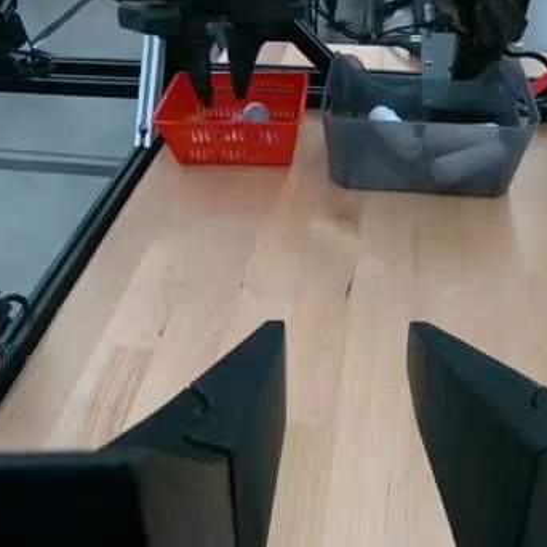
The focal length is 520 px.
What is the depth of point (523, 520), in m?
0.062
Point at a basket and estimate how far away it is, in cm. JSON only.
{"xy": [208, 138], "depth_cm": 51.6}
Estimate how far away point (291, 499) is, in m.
0.306
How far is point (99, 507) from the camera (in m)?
0.034
